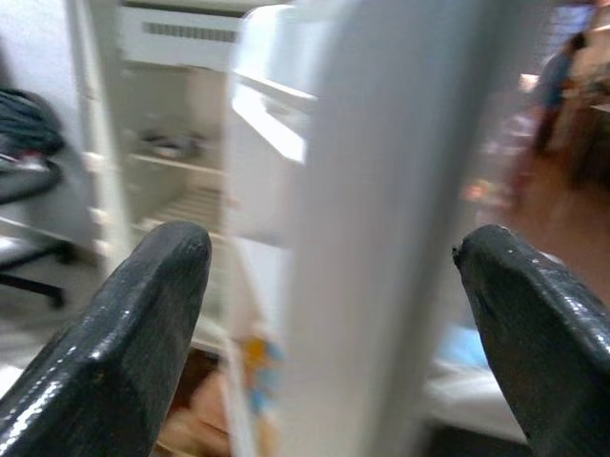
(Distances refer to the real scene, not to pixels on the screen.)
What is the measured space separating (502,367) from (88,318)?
81 millimetres

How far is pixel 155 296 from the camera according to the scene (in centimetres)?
6.8

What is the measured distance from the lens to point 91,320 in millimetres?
60

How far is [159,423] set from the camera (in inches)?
2.88

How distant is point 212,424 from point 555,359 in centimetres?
91.7

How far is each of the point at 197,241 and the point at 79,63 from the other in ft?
2.58

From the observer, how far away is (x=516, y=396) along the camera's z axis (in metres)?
0.08

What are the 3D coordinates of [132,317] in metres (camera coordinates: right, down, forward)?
(-0.028, 0.015, 0.062)

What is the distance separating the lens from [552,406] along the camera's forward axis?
6.9cm

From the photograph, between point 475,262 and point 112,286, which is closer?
point 112,286

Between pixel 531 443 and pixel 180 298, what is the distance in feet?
0.24

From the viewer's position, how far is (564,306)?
6.5cm

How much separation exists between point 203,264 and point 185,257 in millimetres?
11

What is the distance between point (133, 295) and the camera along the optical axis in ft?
0.21

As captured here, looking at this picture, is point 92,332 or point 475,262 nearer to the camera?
point 92,332

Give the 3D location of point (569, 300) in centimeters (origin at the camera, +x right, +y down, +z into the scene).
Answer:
(4.5, 1.3, 6.6)

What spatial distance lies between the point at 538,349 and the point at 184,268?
0.232ft

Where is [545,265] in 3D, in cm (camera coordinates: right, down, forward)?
(4.7, 0.8, 7.5)

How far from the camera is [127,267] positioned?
7.3cm

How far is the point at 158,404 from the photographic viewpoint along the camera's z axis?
0.234ft
